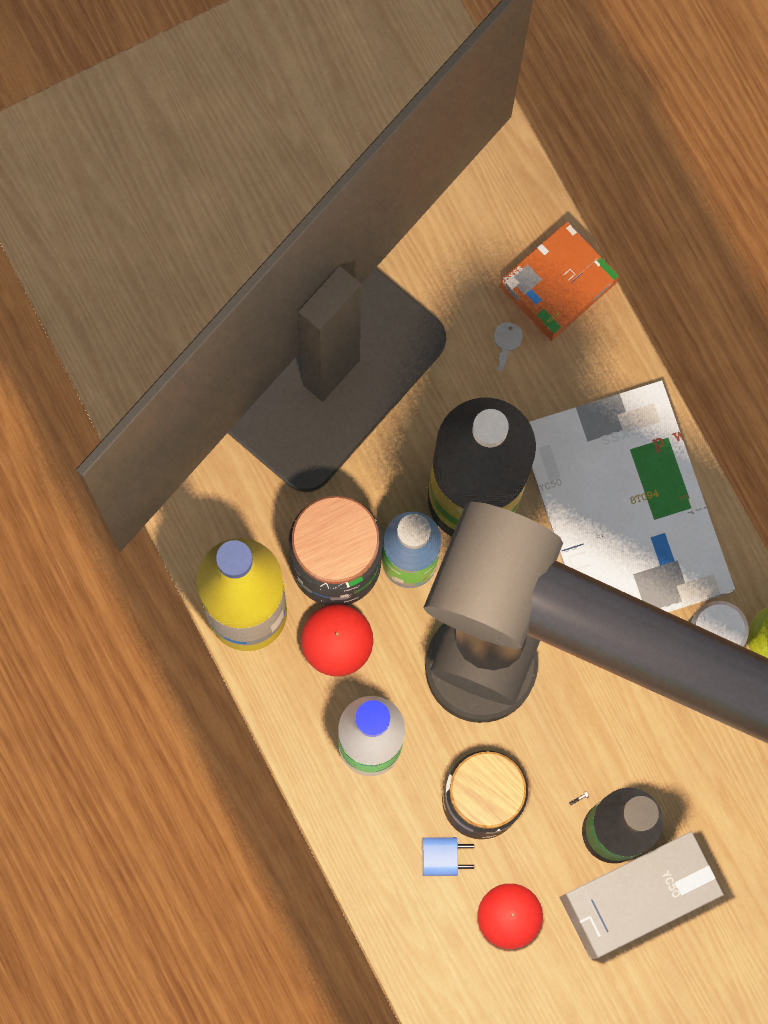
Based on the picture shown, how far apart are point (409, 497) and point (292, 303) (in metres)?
0.350

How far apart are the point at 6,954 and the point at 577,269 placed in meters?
1.141

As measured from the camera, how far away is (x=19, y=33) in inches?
128.87

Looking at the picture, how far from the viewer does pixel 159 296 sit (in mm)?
2514

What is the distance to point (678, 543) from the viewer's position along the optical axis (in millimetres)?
2459

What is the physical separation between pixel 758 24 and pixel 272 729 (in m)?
1.331

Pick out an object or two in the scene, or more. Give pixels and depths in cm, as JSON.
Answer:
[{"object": "key", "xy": [507, 340], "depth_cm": 250.7}, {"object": "jar", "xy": [335, 550], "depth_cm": 233.5}]

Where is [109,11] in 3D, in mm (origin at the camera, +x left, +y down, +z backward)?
(351, -641, -3281)

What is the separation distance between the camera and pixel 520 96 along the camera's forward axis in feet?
10.719

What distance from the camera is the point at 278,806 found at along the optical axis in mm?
3092

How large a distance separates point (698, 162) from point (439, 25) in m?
0.766

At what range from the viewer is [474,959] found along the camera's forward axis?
239.6 centimetres

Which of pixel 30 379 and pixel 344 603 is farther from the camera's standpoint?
pixel 30 379

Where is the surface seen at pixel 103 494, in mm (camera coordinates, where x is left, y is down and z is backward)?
(230, -14, -2100)

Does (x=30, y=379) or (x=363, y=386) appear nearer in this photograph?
(x=363, y=386)

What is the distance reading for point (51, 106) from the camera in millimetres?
2549

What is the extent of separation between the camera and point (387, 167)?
212.1 cm

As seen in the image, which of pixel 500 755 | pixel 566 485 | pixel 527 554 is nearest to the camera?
pixel 527 554
